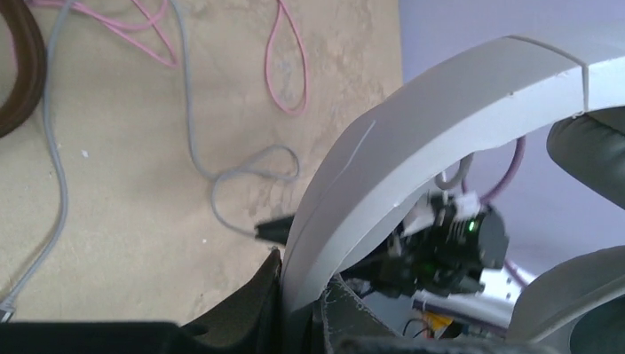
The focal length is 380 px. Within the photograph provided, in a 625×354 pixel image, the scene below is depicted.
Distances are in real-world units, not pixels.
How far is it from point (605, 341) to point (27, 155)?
40.3 centimetres

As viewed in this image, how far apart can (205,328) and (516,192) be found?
80.0cm

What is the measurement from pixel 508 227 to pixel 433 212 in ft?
1.834

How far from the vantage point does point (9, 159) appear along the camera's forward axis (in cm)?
31.2

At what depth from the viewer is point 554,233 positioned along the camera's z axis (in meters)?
0.722

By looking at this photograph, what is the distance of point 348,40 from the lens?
64.5 centimetres

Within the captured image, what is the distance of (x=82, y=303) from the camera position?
36.3 centimetres

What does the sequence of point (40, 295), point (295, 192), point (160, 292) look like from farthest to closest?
point (295, 192) > point (160, 292) > point (40, 295)

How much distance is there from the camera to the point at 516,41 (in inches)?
3.63

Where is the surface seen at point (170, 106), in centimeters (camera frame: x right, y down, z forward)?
(-15.2, -7.4, 41.4)

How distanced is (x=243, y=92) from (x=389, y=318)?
618 mm

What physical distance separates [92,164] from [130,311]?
159 millimetres

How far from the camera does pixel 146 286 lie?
41.1 cm

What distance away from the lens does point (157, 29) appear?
397mm

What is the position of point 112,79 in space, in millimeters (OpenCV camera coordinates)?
(-188, -92, 367)

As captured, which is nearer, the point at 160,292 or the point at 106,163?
the point at 106,163

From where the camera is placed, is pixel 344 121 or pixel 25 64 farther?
pixel 344 121

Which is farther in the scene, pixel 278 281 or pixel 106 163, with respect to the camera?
pixel 106 163

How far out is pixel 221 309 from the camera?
8.7 centimetres

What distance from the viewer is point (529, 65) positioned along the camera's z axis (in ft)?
0.268

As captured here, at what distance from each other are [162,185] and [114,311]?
0.137 m

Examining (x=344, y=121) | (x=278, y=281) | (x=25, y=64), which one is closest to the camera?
(x=278, y=281)

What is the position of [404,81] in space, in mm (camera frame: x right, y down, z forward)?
(200, -208, 832)
